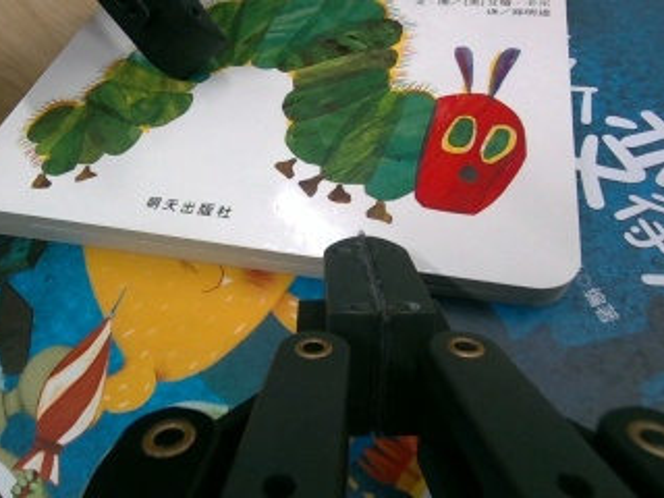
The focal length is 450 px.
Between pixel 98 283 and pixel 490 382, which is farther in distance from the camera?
pixel 98 283

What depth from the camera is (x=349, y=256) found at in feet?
0.29

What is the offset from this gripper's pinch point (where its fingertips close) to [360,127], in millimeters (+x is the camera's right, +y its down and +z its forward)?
(0, -38, 5)

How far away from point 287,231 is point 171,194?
3.3 cm

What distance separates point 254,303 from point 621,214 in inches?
3.85

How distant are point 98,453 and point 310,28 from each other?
14.5 cm

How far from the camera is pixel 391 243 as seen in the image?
9.2 cm

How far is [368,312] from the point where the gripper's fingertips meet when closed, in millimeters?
41

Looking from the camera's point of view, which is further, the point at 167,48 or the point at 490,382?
the point at 167,48

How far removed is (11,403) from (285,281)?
77 mm

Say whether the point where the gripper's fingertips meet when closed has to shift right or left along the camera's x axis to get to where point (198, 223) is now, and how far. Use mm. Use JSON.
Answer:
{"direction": "left", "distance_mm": 37}

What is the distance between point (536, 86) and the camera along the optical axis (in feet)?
0.39

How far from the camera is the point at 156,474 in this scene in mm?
49

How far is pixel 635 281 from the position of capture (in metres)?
0.11

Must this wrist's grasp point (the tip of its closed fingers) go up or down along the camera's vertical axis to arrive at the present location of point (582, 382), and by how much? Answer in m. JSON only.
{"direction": "down", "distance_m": 0.022}

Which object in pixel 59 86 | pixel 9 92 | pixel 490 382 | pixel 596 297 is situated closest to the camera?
pixel 490 382

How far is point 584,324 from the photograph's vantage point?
0.10 metres

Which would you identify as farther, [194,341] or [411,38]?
[411,38]

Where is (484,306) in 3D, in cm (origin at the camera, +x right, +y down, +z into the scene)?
(3.2, 1.2, 9.4)

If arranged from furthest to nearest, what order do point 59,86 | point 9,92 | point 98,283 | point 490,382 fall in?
point 9,92 → point 59,86 → point 98,283 → point 490,382

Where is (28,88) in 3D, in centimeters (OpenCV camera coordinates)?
(-16.7, -8.8, 24.3)

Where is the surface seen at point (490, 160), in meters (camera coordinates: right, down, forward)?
(0.036, -0.020, 0.102)

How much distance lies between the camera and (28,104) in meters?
0.15

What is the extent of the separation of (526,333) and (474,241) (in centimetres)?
2.8

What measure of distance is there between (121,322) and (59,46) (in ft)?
0.73

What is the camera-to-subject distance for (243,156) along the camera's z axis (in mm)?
116

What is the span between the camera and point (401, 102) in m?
0.12
